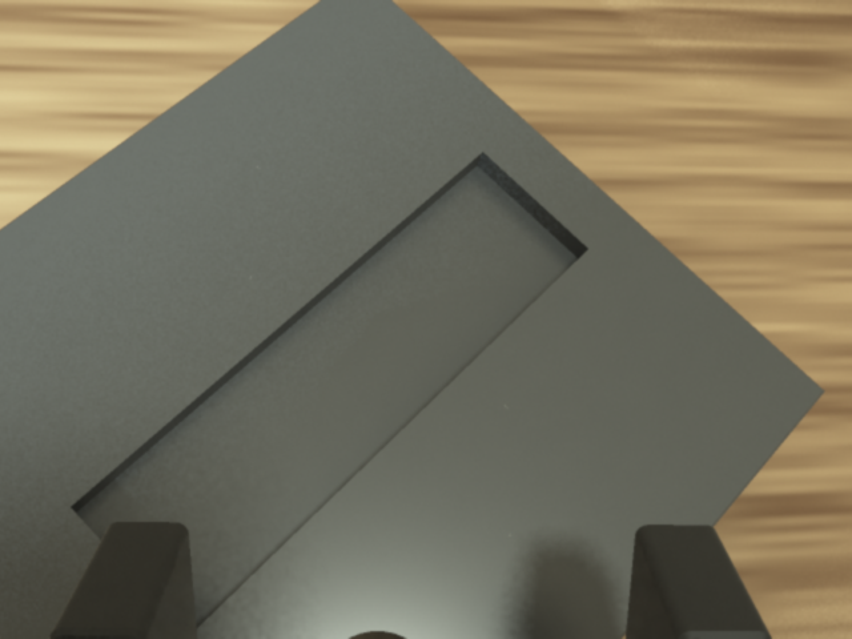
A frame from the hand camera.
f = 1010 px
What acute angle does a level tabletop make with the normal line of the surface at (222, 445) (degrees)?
90
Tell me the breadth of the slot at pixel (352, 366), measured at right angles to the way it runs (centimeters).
2.5
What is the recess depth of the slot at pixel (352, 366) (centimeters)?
0.5
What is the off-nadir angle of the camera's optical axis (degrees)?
23
